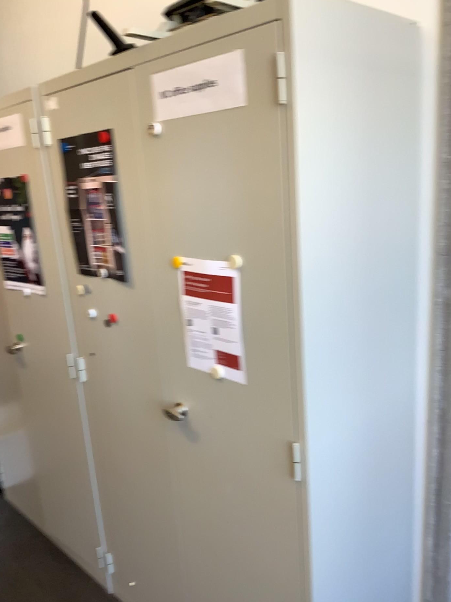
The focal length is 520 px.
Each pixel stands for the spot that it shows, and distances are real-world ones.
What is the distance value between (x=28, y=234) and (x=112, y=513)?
1105 mm

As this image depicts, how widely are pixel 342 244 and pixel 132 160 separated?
0.63m

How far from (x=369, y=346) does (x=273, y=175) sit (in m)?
0.49

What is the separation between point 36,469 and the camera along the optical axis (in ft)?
8.12

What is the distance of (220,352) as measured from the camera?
1233 mm

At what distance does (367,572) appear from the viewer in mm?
1411

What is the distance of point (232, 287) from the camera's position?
117 centimetres

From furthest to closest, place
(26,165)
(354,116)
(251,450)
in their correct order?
(26,165) > (251,450) > (354,116)

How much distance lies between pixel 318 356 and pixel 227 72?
621 mm

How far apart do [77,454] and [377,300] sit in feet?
4.62

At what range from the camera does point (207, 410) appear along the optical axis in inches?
55.2

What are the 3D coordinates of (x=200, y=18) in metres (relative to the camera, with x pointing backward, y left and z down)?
(-1.43, 0.07, -0.78)

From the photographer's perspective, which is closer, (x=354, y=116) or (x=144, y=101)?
(x=354, y=116)

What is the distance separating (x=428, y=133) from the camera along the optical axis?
51.7 inches

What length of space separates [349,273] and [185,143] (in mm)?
480

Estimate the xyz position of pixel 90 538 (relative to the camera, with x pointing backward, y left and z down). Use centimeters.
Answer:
(-217, 56, 98)

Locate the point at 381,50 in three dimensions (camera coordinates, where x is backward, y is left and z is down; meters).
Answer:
(-1.13, -0.34, -0.55)

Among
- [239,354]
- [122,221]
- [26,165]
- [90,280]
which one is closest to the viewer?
[239,354]

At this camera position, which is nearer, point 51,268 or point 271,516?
point 271,516

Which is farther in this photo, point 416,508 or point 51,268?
point 51,268

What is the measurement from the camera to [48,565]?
7.43 feet

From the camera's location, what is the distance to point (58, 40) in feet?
8.12

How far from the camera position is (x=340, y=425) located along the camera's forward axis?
1.21 metres
